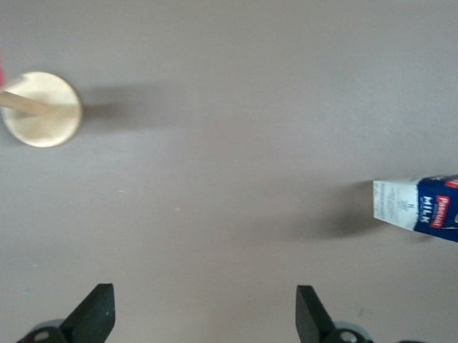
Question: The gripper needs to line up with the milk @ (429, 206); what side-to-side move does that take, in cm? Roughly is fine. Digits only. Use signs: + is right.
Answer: +29

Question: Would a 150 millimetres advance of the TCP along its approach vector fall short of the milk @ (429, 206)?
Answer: yes

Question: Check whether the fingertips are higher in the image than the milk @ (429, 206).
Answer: no

